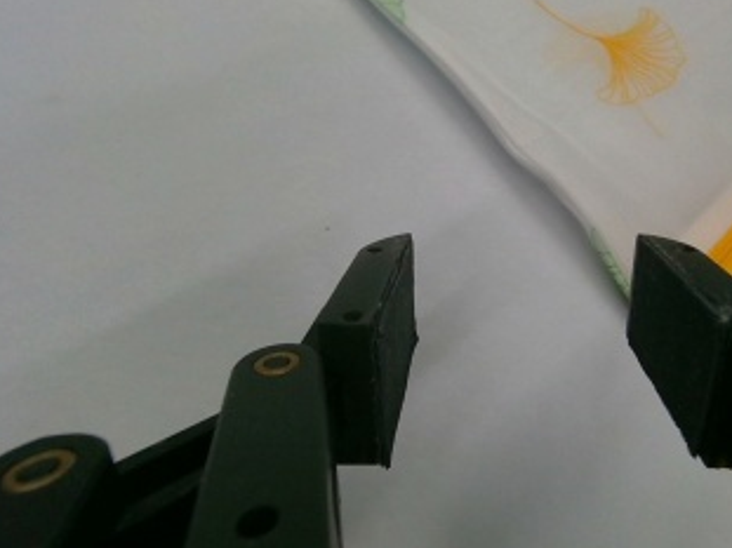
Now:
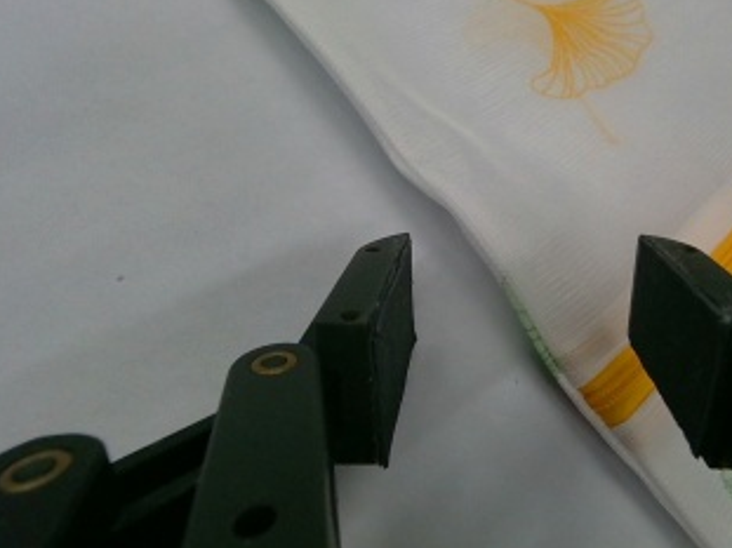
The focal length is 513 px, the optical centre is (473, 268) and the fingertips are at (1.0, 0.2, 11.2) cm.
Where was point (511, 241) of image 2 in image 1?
[599, 208]
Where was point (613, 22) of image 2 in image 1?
[654, 48]
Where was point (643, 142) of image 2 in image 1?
[683, 137]
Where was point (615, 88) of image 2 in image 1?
[660, 96]
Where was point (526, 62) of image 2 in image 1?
[592, 78]
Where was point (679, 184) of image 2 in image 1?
[712, 169]
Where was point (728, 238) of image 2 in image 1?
out of view
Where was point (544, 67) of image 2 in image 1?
[606, 81]
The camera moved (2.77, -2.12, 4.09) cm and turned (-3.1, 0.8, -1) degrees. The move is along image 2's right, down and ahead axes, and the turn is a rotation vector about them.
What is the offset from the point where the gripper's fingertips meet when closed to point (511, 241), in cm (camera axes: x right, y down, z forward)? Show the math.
Match in image 1: (599, 208)
Lens distortion: small
Without the rotation = (599, 208) rotated by (3.1, -0.8, 1) degrees = (594, 182)
Disparity in x = 594 - 511 = 83 px
Pixels from centre = 594 - 473 = 121 px
Depth = (focal length * move right - pixels from centre * move ahead) / disparity = (513 * 2.77 - 121 * 4.09) / 83 = (1421.01 - 494.89) / 83 = 926.12 / 83 = 11.2 cm
Right of the camera = (x - centre x) * depth / focal length = (511 - 473) * 11.2 / 513 = 0.8 cm
Down from the camera = (y - centre y) * depth / focal length = (241 - 268) * 11.2 / 513 = -0.6 cm
Offset = (right, down, depth) - fingertips = (0.8, -0.6, 11.2) - (1.0, 0.2, 11.2) = (-0.2, -0.8, 0.0) cm
Is that point where the fingertips would close? yes
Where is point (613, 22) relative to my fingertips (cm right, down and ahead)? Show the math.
Match in image 1: (654, 48)
Lens distortion: small
Without the rotation = (654, 48) rotated by (3.1, -0.8, 1) degrees = (655, 19)
Disparity in x = 655 - 613 = 42 px
Pixels from centre = 655 - 473 = 182 px
Depth = (focal length * move right - pixels from centre * move ahead) / disparity = (513 * 2.77 - 182 * 4.09) / 42 = (1421.01 - 744.38) / 42 = 676.63 / 42 = 16.1 cm
Right of the camera = (x - centre x) * depth / focal length = (613 - 473) * 16.1 / 513 = 4.4 cm
Down from the camera = (y - centre y) * depth / focal length = (22 - 268) * 16.1 / 513 = -7.7 cm
Offset = (right, down, depth) - fingertips = (4.4, -7.7, 16.1) - (1.0, 0.2, 11.2) = (3.4, -7.9, 4.9) cm
Is that point where the fingertips would close? no
